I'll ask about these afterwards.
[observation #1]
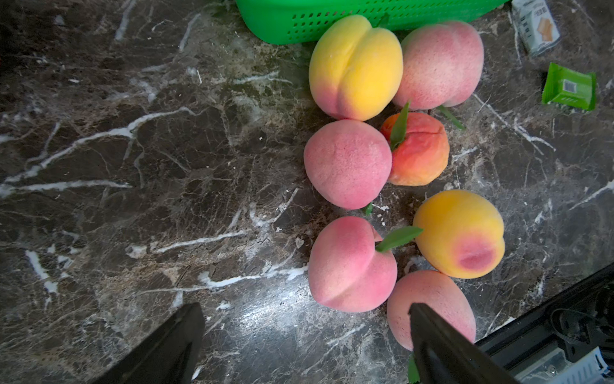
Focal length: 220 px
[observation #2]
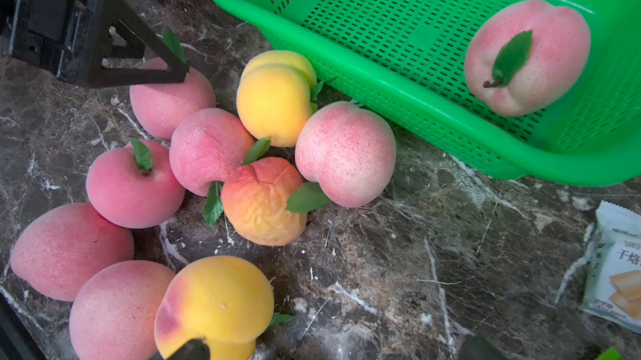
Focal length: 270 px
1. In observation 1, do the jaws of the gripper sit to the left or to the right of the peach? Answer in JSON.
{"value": "left"}
